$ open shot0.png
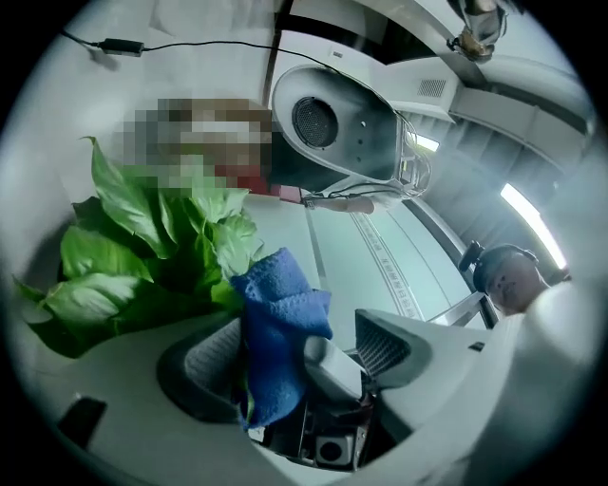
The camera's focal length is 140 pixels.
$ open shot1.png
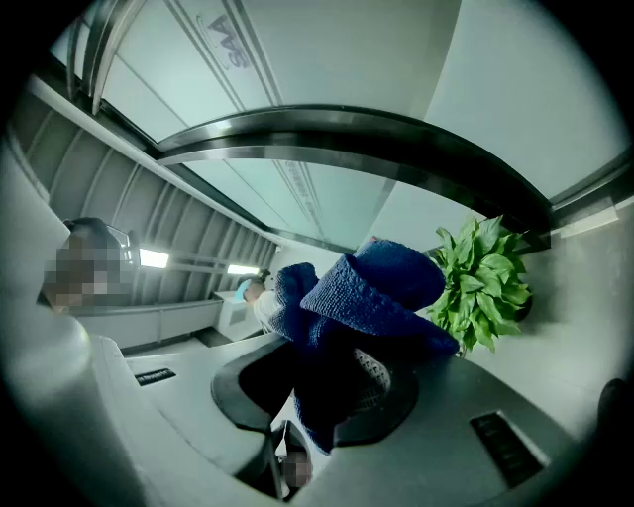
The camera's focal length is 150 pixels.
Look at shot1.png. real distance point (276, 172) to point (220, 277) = 310.7 cm
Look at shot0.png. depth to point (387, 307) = 75.7 cm
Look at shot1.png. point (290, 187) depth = 106.6 cm
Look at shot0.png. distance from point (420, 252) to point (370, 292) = 91.7 cm
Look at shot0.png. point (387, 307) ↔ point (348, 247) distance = 48.8 cm
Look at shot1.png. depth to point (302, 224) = 196.6 cm
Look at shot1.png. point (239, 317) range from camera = 323.8 cm
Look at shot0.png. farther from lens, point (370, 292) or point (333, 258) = point (333, 258)
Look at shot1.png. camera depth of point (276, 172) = 91.3 cm
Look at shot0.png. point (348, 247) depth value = 104.2 cm
